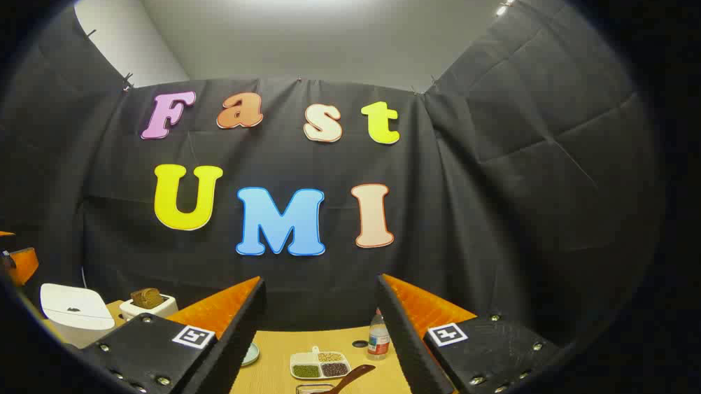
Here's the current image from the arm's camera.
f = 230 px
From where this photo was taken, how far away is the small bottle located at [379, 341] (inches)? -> 19.8 inches
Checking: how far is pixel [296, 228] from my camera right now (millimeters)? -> 917 millimeters
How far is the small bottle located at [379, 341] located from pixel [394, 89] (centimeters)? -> 147.3 centimeters
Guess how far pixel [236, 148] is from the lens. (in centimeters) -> 91.1 centimeters
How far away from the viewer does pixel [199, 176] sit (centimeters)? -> 82.0 centimeters
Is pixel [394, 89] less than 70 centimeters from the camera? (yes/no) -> No
